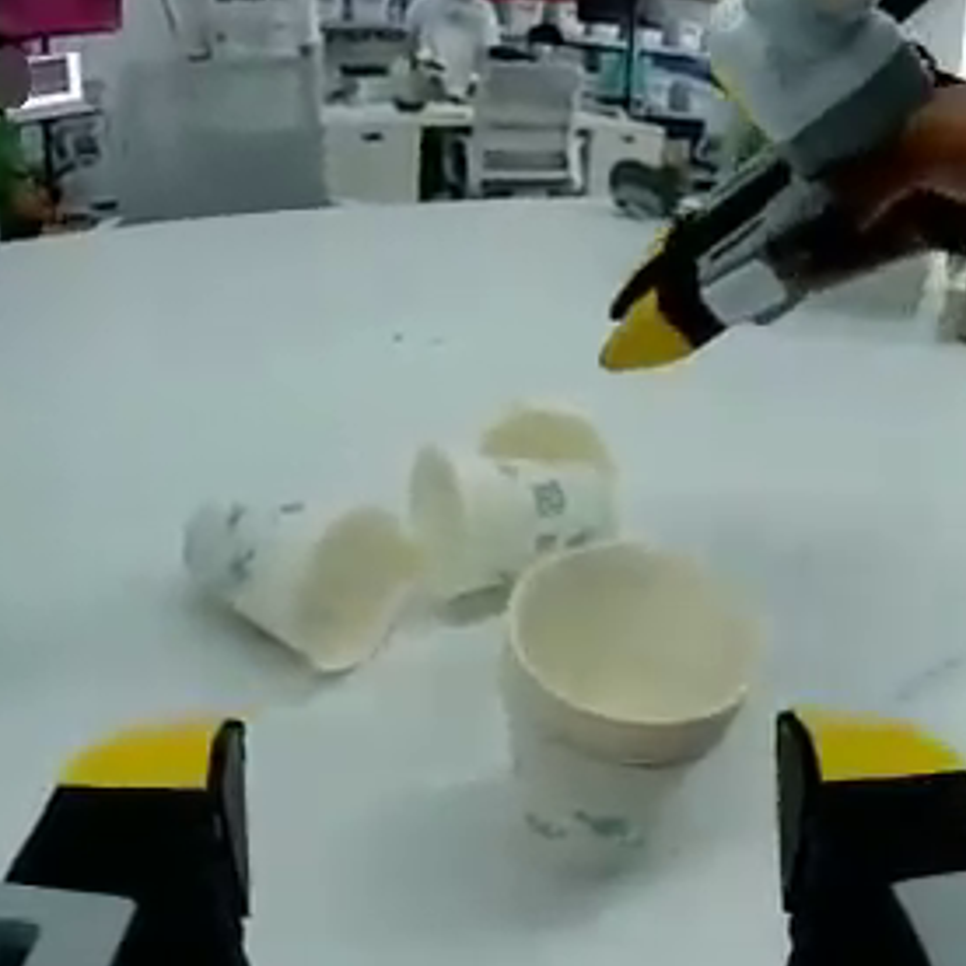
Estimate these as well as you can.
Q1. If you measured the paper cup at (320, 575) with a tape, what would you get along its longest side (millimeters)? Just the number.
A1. 91

